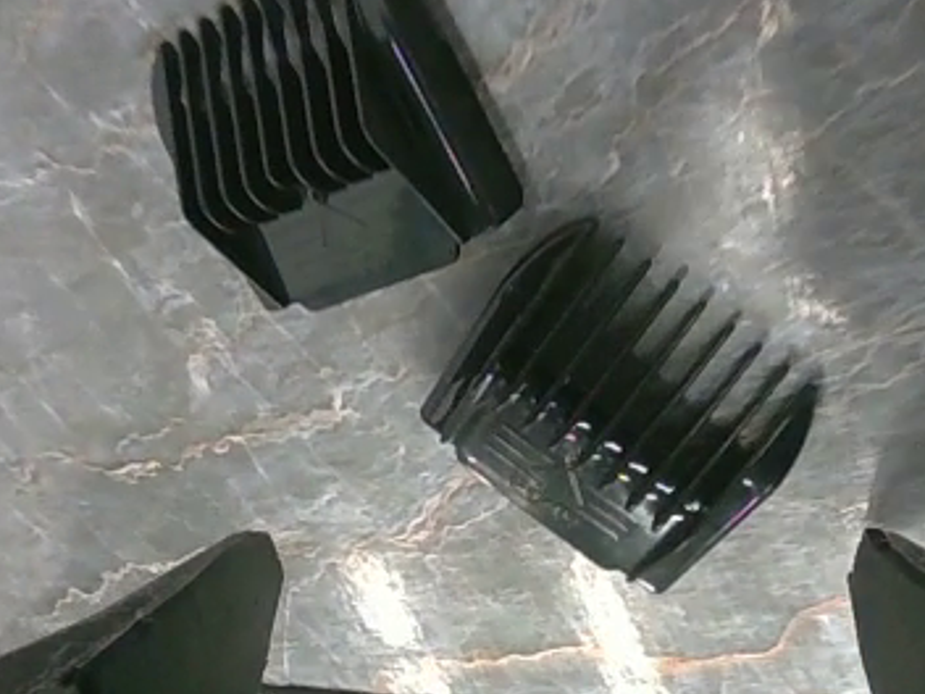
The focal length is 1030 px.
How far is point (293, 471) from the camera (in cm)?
20.0
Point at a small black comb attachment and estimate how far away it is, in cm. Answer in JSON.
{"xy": [610, 406], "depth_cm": 15.1}
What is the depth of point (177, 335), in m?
0.191
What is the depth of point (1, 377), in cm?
22.1
